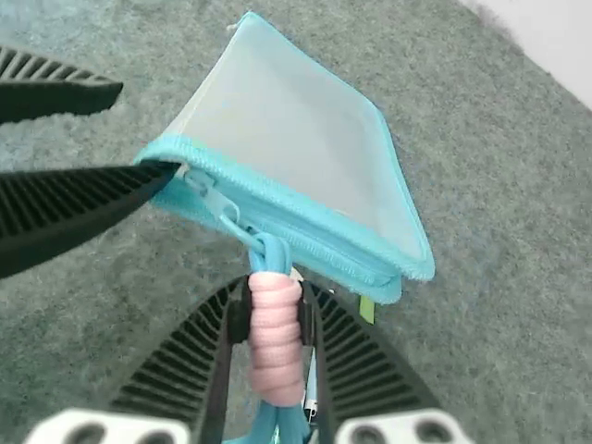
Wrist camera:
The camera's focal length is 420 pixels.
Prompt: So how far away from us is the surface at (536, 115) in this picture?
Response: 35.8 cm

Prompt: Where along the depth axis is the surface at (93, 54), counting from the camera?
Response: 31.1 cm

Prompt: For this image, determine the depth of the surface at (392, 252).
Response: 18.7 cm

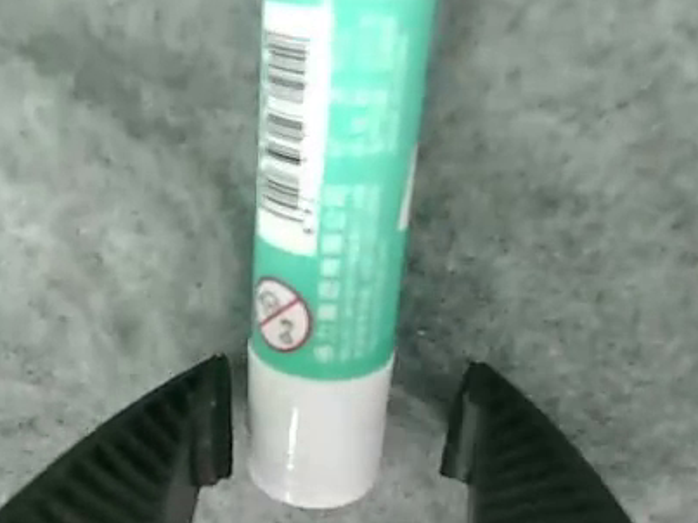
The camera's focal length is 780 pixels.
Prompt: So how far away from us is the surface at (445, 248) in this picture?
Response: 11.3 cm

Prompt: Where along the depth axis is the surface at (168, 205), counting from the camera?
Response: 10.9 cm

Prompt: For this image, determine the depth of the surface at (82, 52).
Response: 10.0 cm

